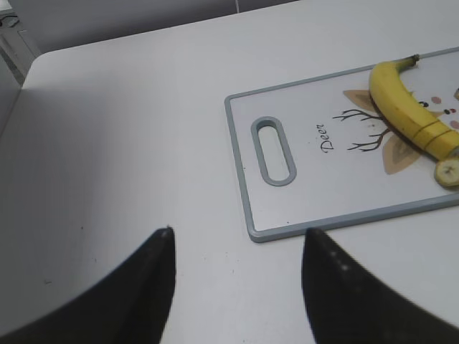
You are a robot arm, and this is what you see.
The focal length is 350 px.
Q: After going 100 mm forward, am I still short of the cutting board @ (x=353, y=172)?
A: Yes
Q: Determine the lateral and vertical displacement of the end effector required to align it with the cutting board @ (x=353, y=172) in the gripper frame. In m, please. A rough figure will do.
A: right 0.13 / down 0.08
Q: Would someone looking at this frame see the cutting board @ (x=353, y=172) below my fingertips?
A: No
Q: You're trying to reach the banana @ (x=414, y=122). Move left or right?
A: right
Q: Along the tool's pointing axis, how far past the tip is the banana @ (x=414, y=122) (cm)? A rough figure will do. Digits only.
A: 26
